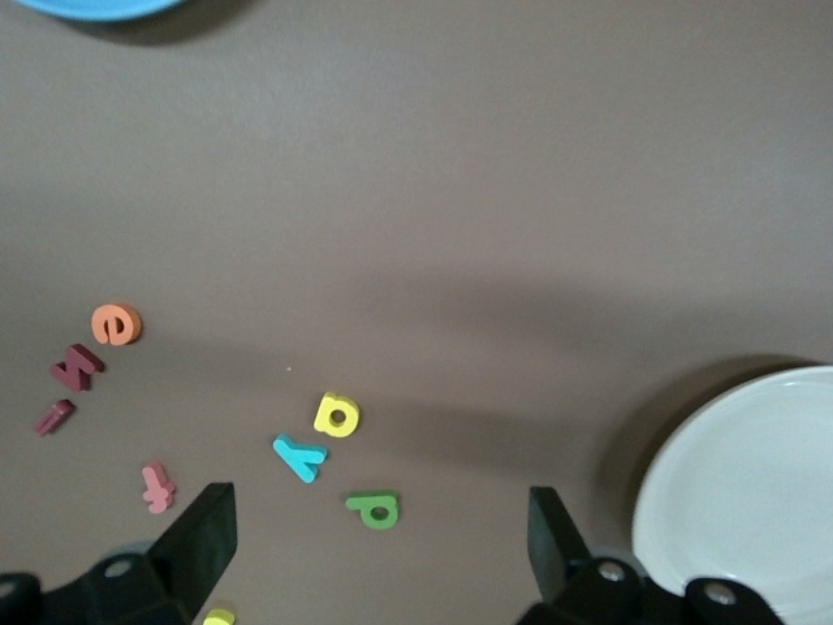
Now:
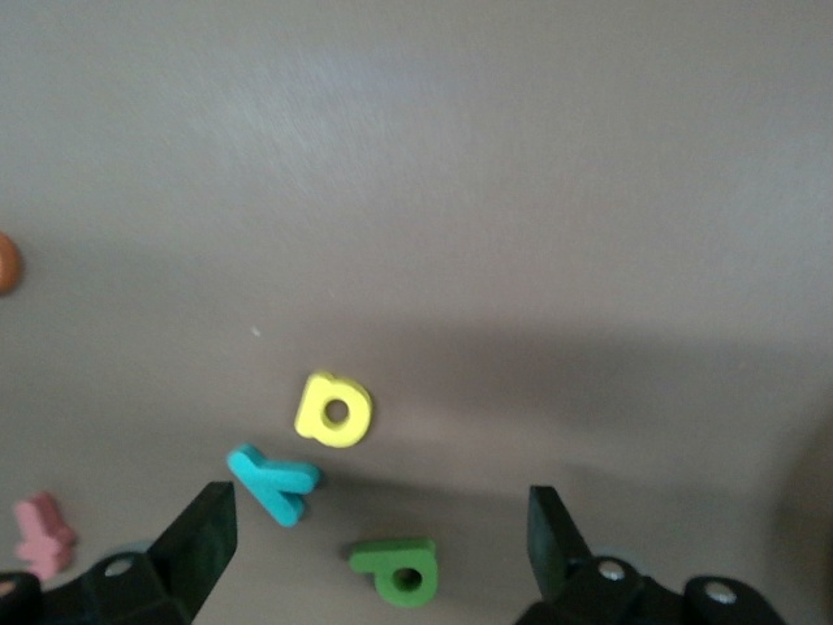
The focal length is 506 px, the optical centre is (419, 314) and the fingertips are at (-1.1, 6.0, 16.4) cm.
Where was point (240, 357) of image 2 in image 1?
[279, 383]
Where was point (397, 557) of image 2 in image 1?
[374, 500]
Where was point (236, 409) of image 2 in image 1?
[277, 414]
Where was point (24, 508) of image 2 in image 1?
[146, 470]
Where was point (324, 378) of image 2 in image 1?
[331, 397]
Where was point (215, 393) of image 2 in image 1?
[264, 405]
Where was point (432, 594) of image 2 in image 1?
[395, 521]
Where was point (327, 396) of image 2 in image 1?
[332, 408]
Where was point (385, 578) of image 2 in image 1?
[367, 513]
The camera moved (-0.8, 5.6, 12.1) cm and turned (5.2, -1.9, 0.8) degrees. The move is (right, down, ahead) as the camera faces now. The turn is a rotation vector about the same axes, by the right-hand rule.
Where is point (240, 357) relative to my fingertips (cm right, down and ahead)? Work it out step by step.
Same point in image 1: (279, 383)
Lens distortion: small
Without the rotation = (279, 383) rotated by (-5.2, 1.9, -0.8) degrees = (296, 432)
Disparity in y = 432 - 357 = 75 px
Pixels from centre = 432 - 314 = 118 px
Depth = (focal length · move down - pixels from centre · move ahead) / disparity = (506 · 5.6 - 118 · 12.1) / 75 = (2833.6 - 1427.8) / 75 = 1405.8 / 75 = 18.7 cm
Right of the camera = (x - centre x) · depth / focal length = (240 - 419) · 18.7 / 506 = -6.6 cm
Down from the camera = (y - centre y) · depth / focal length = (357 - 314) · 18.7 / 506 = 1.6 cm
From the fingertips = (right, down, depth) - fingertips = (-6.6, 1.6, 18.7) - (-1.1, 6.0, 16.4) = (-5.5, -4.4, 2.3) cm
Between the fingers? no
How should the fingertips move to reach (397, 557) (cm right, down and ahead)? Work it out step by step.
Same point in image 1: (374, 500)
Lens distortion: small
Without the rotation = (374, 500) rotated by (-5.2, 1.9, -0.8) degrees = (392, 554)
Disparity in x = 392 - 397 = -5 px, too small to triangulate
Depth ≈ 19.0 cm
Right of the camera = (x - centre x) · depth / focal length = (397 - 419) · 19.0 / 506 = -0.8 cm
Down from the camera = (y - centre y) · depth / focal length = (557 - 314) · 19.0 / 506 = 9.1 cm
From the fingertips = (right, down, depth) - fingertips = (-0.8, 9.1, 19.0) - (-1.1, 6.0, 16.4) = (0.3, 3.1, 2.6) cm
Between the fingers? no
